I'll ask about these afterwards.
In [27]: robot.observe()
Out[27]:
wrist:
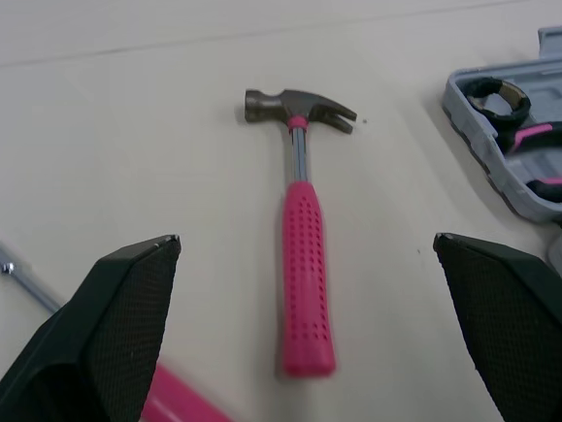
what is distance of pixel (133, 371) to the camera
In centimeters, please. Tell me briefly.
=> Pixel (133, 371) lies at roughly 7.1 centimetres from the camera.
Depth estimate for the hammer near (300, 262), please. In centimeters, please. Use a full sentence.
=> The distance between the lens and the hammer near (300, 262) is 18.6 centimetres.
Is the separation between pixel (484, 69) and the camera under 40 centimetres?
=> yes
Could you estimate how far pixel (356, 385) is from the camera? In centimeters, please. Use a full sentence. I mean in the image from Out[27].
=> Seen from the camera, pixel (356, 385) lies at a depth of 16.7 centimetres.
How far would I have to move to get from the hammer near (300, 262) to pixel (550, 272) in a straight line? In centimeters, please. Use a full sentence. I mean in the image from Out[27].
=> The hammer near (300, 262) and pixel (550, 272) sit about 12.4 centimetres from each other.
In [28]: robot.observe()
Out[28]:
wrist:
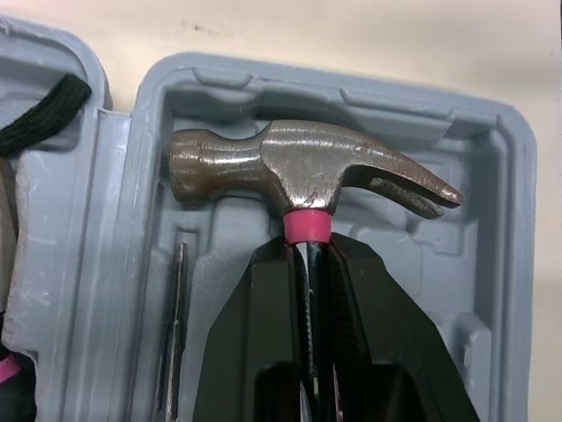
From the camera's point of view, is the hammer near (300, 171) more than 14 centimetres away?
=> no
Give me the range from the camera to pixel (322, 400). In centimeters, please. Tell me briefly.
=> The camera sees pixel (322, 400) at a depth of 7.9 centimetres.
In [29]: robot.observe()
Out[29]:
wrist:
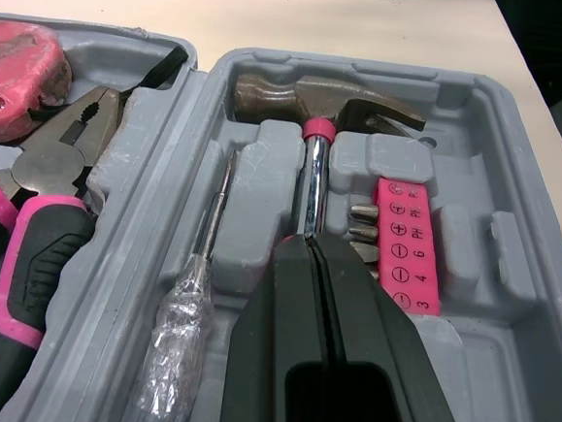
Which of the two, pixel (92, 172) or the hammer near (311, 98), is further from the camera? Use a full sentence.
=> Between pixel (92, 172) and the hammer near (311, 98), the more distant from the lens is the hammer near (311, 98).
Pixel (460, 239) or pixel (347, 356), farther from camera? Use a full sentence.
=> Of pixel (460, 239) and pixel (347, 356), the one farther from the camera is pixel (460, 239).
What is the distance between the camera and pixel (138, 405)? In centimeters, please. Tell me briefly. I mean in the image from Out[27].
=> The camera's distance to pixel (138, 405) comes out to 7.3 centimetres.
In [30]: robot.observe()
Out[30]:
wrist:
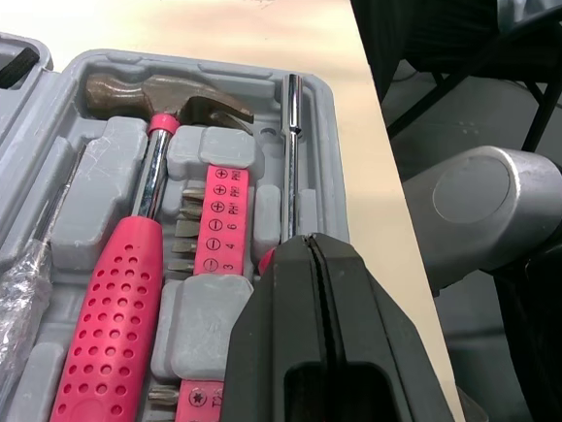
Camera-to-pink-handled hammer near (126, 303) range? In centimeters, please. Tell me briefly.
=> The depth of the pink-handled hammer near (126, 303) is 11.1 centimetres.
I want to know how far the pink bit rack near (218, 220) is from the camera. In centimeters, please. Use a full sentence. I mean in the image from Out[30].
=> From the lens, the pink bit rack near (218, 220) is about 13.3 centimetres away.
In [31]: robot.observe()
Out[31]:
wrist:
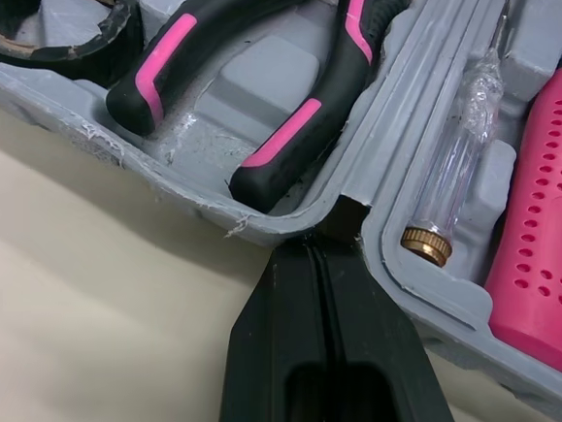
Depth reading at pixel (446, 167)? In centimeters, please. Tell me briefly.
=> The camera's distance to pixel (446, 167) comes out to 10.7 centimetres.
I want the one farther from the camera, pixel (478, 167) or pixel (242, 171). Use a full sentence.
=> From the camera's viewpoint, the farther of pixel (478, 167) and pixel (242, 171) is pixel (478, 167).
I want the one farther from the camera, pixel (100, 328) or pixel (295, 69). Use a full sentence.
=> Out of pixel (100, 328) and pixel (295, 69), the one further from the camera is pixel (295, 69).
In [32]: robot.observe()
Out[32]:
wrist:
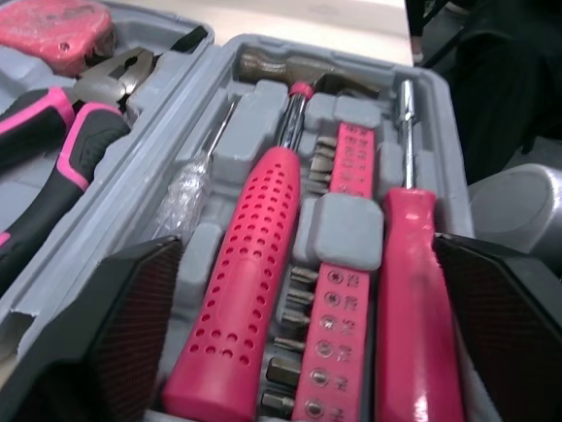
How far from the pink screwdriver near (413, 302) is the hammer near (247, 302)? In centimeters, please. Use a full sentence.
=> The Euclidean distance from the hammer near (247, 302) to the pink screwdriver near (413, 302) measures 4.9 centimetres.
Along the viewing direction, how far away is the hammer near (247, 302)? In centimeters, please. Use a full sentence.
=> By my estimate, the hammer near (247, 302) is 10.7 centimetres from the camera.
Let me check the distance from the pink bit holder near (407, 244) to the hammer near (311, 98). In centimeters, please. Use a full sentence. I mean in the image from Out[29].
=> The pink bit holder near (407, 244) and the hammer near (311, 98) are 6.7 centimetres apart.
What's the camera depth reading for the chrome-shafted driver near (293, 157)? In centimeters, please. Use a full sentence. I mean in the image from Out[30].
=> The chrome-shafted driver near (293, 157) appears at a camera distance of 15.6 centimetres.
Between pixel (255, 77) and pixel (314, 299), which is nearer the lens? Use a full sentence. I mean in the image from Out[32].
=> Between pixel (314, 299) and pixel (255, 77), the one that comes first in depth is pixel (314, 299).
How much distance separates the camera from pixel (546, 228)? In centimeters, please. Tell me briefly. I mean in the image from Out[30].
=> Looking through the camera, pixel (546, 228) is about 25.6 centimetres away.
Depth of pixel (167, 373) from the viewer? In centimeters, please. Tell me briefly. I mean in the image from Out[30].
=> In camera coordinates, pixel (167, 373) has a depth of 10.5 centimetres.
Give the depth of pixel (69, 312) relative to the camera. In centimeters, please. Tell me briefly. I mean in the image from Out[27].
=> Measured from the camera, pixel (69, 312) is 6.2 centimetres away.
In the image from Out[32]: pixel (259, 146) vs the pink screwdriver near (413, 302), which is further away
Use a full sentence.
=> Seen from the camera, of pixel (259, 146) and the pink screwdriver near (413, 302) the further one is pixel (259, 146).
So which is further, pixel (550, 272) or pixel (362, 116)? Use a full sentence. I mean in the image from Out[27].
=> As for pixel (550, 272) and pixel (362, 116), the farther away is pixel (362, 116).
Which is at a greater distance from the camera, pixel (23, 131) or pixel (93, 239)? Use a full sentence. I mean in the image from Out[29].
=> Of the two, pixel (23, 131) and pixel (93, 239), the farther is pixel (23, 131).
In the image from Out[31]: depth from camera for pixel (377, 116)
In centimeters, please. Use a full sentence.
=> Seen from the camera, pixel (377, 116) lies at a depth of 10.4 centimetres.
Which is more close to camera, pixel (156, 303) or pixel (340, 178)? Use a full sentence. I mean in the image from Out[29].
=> Out of pixel (156, 303) and pixel (340, 178), closest to the camera is pixel (156, 303).
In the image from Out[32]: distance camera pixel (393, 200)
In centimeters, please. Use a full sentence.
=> Seen from the camera, pixel (393, 200) lies at a depth of 14.2 centimetres.
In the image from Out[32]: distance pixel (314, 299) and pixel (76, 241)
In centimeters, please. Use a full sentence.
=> Measured point to point, pixel (314, 299) and pixel (76, 241) are 7.4 centimetres apart.
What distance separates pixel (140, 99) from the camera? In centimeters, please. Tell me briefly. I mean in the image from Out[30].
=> Pixel (140, 99) has a depth from the camera of 16.7 centimetres.
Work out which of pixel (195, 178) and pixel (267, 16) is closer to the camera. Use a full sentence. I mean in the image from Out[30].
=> Of pixel (267, 16) and pixel (195, 178), the one nearer the lens is pixel (195, 178).
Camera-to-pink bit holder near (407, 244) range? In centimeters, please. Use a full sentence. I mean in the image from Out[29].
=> From where the picture was taken, the pink bit holder near (407, 244) is about 10.5 centimetres away.
